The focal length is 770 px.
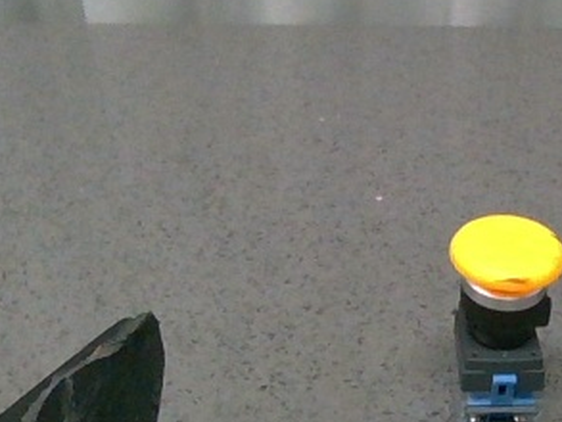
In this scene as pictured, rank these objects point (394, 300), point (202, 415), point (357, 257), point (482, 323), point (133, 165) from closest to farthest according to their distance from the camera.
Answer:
point (482, 323) < point (202, 415) < point (394, 300) < point (357, 257) < point (133, 165)

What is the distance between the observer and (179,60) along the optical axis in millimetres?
627

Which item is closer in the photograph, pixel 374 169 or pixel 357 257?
pixel 357 257

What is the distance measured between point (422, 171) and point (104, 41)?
351mm

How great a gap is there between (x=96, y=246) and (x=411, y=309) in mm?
165

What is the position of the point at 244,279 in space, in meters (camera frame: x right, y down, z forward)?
(-0.016, 0.032, 0.370)

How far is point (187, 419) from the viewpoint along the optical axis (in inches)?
11.81

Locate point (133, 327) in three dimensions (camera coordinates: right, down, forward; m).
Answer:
(-0.017, 0.014, 0.096)

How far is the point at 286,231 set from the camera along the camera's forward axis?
0.402 metres

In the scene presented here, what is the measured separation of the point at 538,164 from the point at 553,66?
17.1 cm

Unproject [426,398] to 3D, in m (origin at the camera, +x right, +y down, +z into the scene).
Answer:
(0.057, 0.073, 0.297)

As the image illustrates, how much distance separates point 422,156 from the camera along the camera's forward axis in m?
0.461

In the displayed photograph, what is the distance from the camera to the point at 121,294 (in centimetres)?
36.8

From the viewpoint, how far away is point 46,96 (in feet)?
1.891

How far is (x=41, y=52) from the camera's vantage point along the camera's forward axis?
0.660 m

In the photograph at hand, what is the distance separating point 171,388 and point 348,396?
7.0cm

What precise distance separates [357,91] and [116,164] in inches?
7.09

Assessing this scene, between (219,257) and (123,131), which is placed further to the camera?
(123,131)

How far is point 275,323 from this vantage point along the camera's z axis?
34.2 cm

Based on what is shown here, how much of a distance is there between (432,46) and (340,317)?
354 mm

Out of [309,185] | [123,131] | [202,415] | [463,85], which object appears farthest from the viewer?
[463,85]

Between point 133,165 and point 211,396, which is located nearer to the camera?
point 211,396

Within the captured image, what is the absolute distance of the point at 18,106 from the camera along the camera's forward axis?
0.565 m
